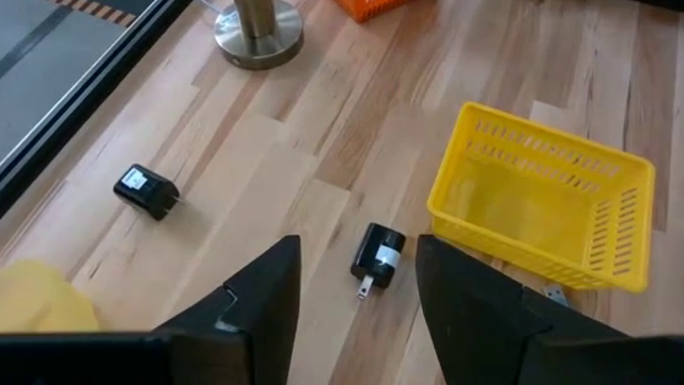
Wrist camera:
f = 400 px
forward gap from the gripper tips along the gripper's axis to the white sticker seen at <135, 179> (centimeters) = 22
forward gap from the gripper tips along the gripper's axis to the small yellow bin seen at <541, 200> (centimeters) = 24
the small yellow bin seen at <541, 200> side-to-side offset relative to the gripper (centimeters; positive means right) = +18
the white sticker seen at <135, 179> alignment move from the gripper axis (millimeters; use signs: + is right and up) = (-176, -53)
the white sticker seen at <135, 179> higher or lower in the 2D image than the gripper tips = higher
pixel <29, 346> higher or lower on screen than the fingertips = lower
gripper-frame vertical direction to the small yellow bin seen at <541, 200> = down
